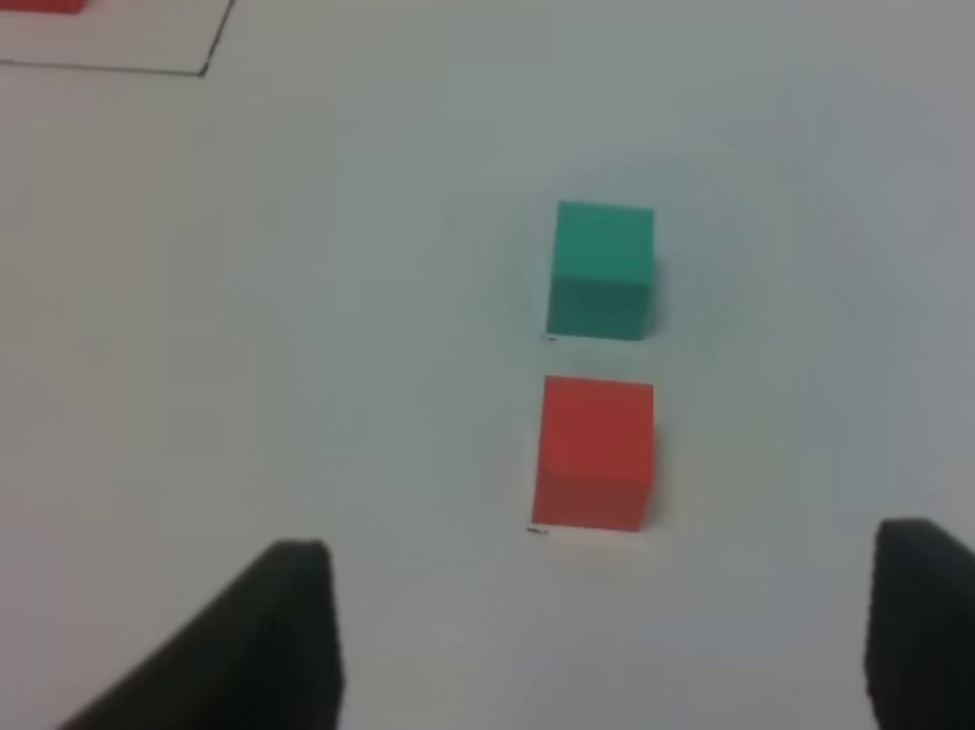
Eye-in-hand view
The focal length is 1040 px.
The red block at x=596, y=421: how far in front of the fingers, along the direction the hand points? Tell me briefly. Around 0.231 metres forward.
how far forward along the gripper's pointing direction is the teal cube at x=600, y=291 relative to the finger tips
Tell me briefly. Approx. 0.291 metres.
Which way is the teal cube at x=600, y=291 from the fingertips, left or right, and how far? Tell me briefly. 0.016 metres to the right, more or less.
